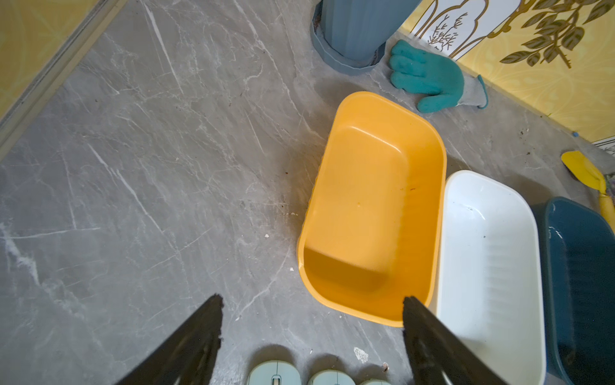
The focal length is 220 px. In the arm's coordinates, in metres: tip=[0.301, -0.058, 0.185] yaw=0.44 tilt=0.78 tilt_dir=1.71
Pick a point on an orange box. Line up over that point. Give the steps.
Orange box: at (430, 160)
Going straight down, the gripper lands at: (268, 270)
Gap right in the picture ≈ 0.215 m
Gap up in the picture ≈ 0.137 m
Picture right, in the arm's axes = (cos(yaw), sin(yaw)) = (cos(0.44), sin(0.44)) = (0.905, 0.426)
Picture up, in the arm's axes = (-sin(yaw), cos(yaw)) = (-0.426, 0.905)
Move = gap right × picture right + gap up × picture up = 0.215 × (0.905, 0.426) + 0.137 × (-0.426, 0.905) = (0.136, 0.216) m
New position = tip + move = (0.301, -0.058) + (0.136, 0.216) = (0.437, 0.158) m
Length of the move = √(0.136² + 0.216²) = 0.255 m
Lined up to begin with (within 0.02 m)? 0.255 ≥ 0.02, so no
